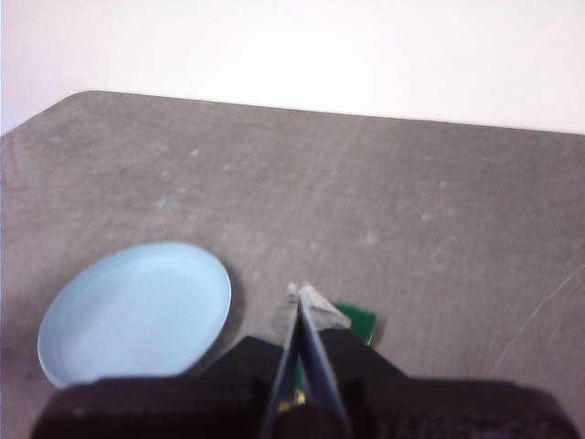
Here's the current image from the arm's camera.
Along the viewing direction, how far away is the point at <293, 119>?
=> About 81.1 centimetres from the camera.
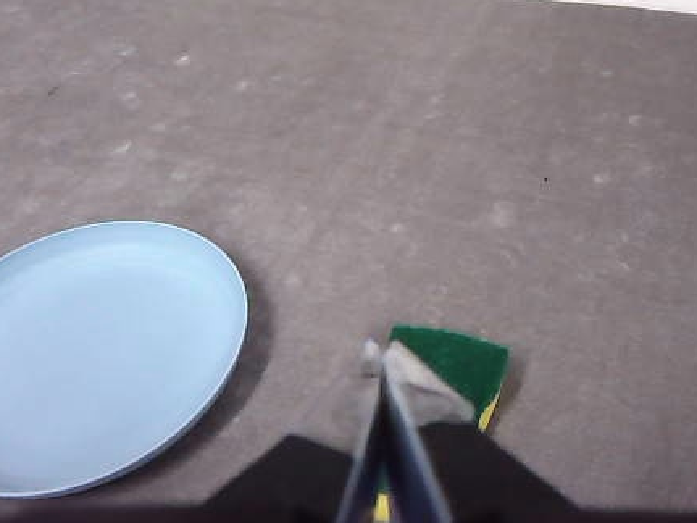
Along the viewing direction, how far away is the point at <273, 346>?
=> About 45.7 centimetres from the camera.
